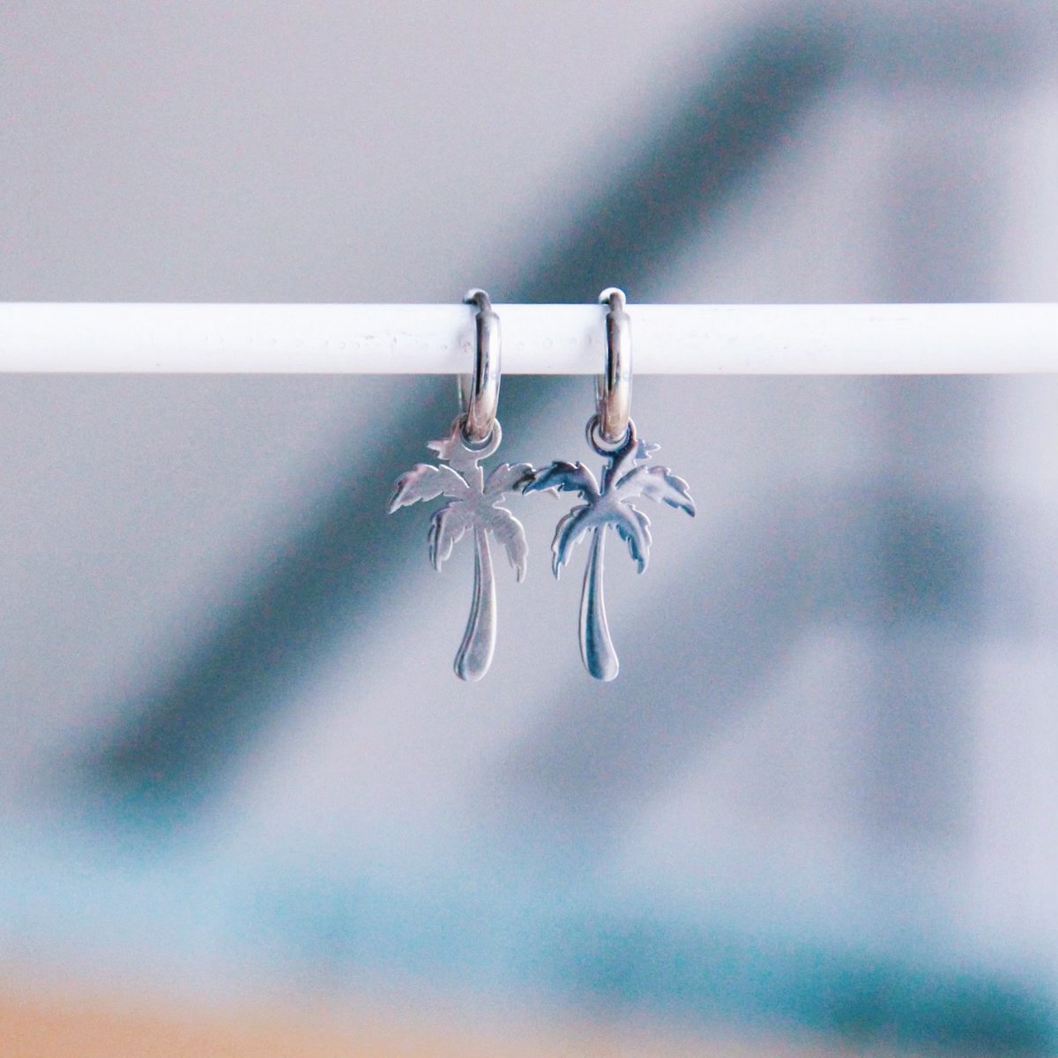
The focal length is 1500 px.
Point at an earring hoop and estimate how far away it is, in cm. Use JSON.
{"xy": [482, 375], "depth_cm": 11.7}
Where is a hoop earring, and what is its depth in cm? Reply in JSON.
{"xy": [472, 490], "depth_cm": 12.5}
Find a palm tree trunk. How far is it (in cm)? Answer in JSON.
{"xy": [480, 615], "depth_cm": 12.8}
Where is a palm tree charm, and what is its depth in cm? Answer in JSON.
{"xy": [607, 517], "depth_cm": 12.4}
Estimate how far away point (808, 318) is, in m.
0.120
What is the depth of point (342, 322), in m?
0.119
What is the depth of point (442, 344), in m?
0.119
